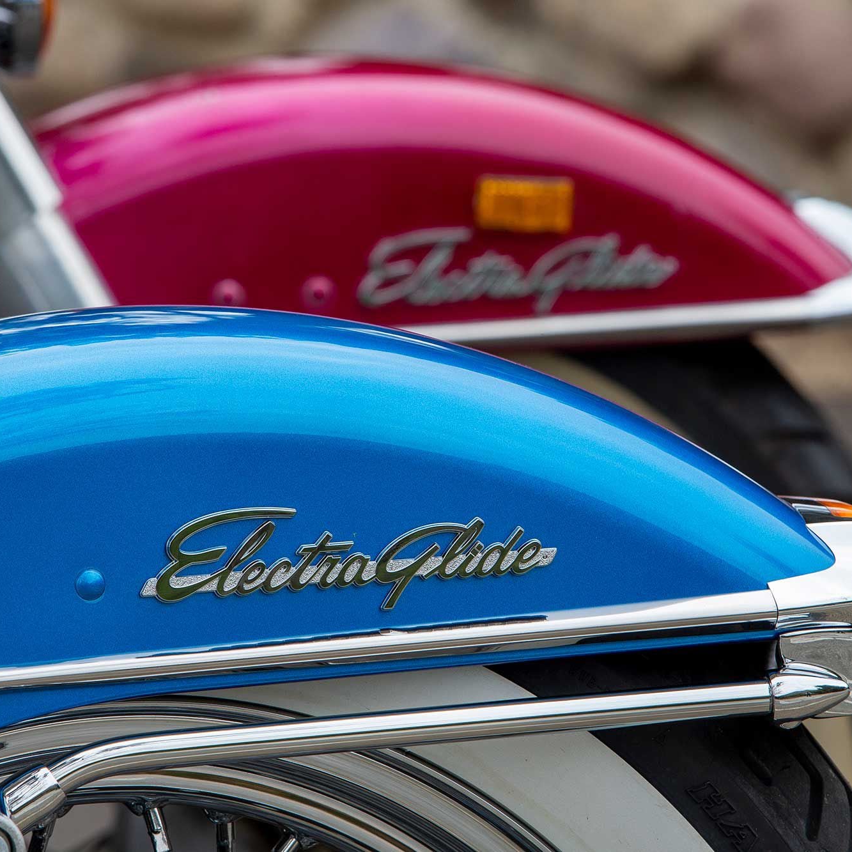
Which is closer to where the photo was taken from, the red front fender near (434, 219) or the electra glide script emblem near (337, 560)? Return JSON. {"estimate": "electra glide script emblem"}
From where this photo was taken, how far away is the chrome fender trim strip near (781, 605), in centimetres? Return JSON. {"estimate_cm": 80.2}
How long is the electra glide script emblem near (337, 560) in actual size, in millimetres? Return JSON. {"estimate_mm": 166}
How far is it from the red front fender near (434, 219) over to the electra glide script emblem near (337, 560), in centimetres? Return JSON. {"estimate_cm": 49.4}
